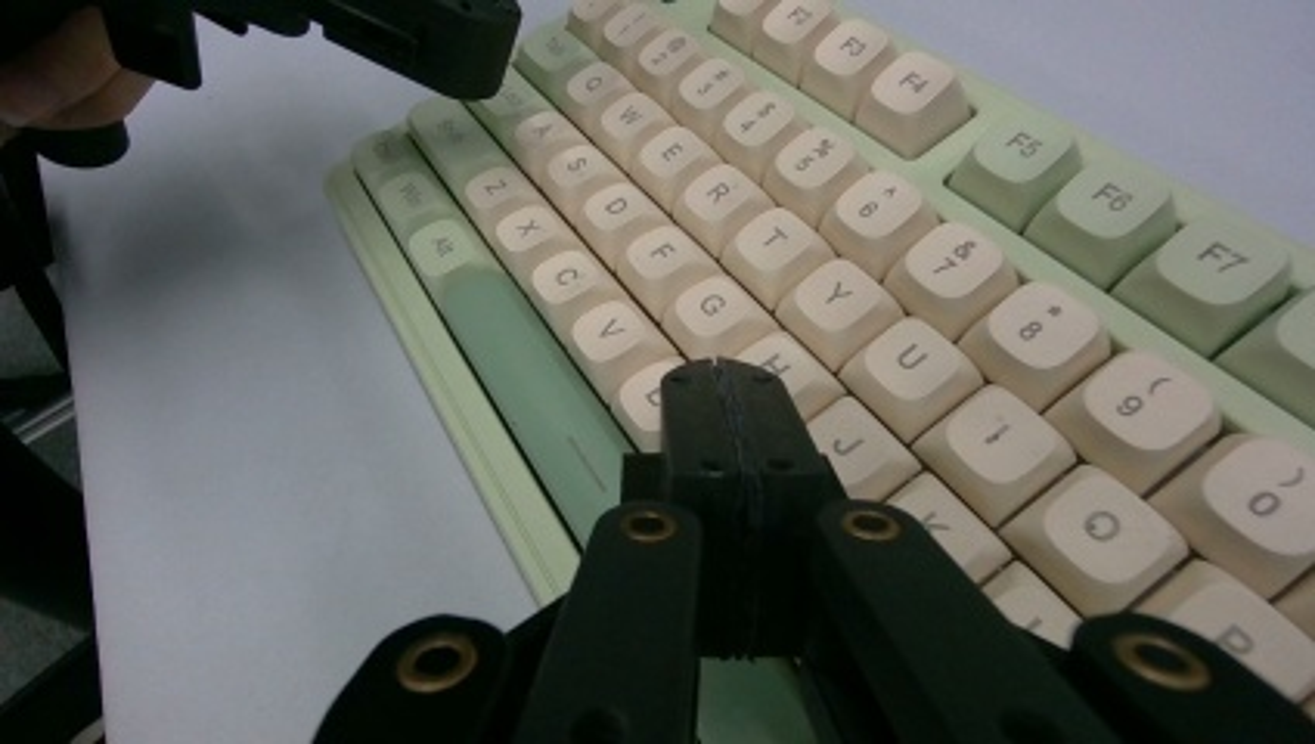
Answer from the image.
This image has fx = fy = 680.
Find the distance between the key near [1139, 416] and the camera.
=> approx. 10.1 centimetres
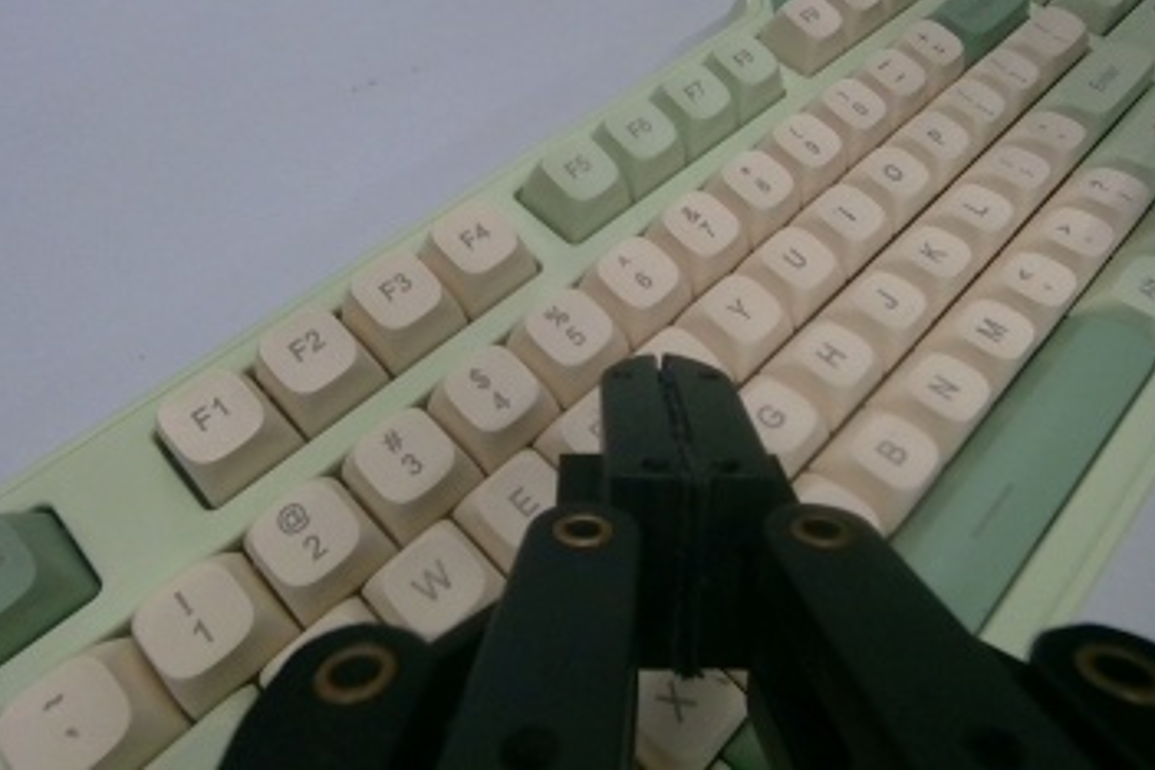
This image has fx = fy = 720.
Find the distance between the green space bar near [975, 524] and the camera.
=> approx. 11.9 centimetres
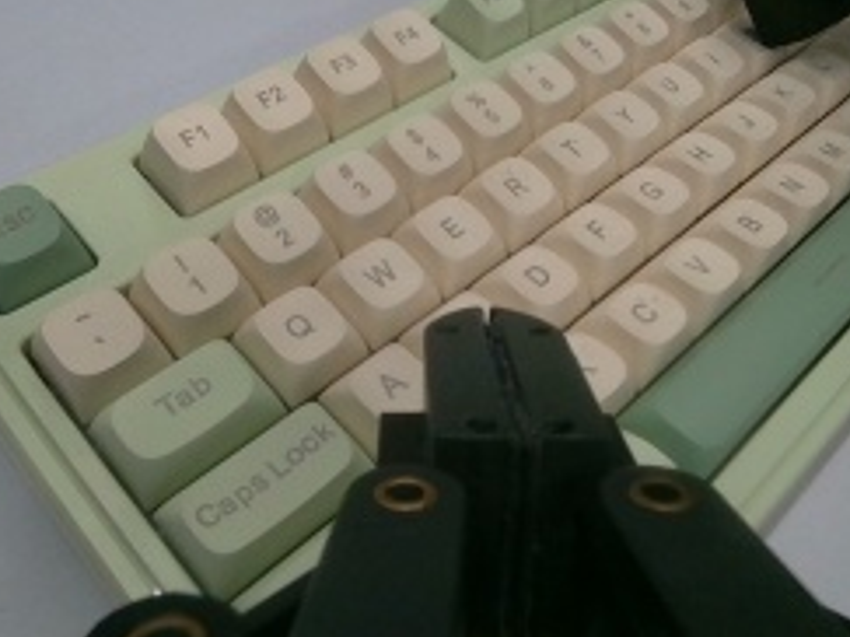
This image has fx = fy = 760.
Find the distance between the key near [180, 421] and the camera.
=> approx. 12.1 centimetres
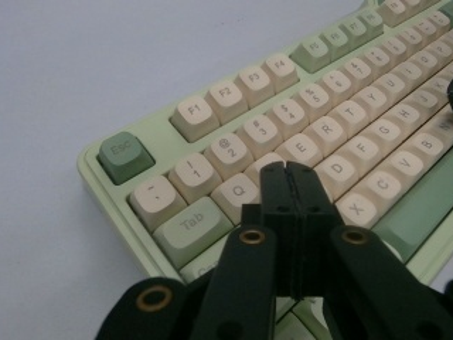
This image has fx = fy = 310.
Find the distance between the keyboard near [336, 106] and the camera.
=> approx. 16.4 centimetres
